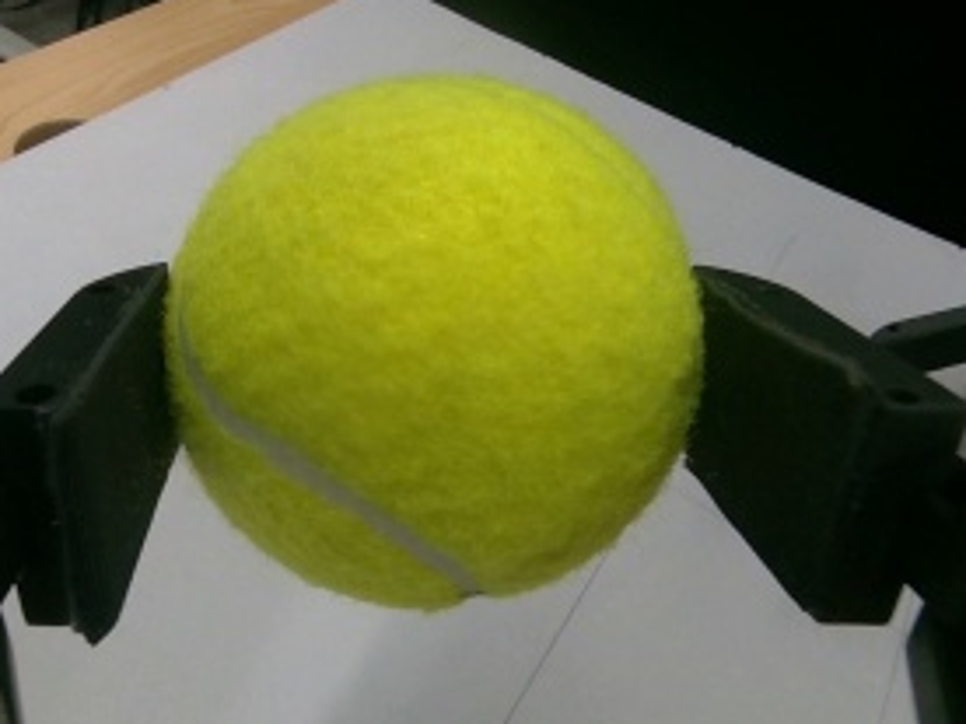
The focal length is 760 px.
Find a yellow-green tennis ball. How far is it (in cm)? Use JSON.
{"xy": [435, 323], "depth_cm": 6.5}
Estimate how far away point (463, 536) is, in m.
0.071
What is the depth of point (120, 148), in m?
0.356
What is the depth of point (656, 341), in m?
0.072
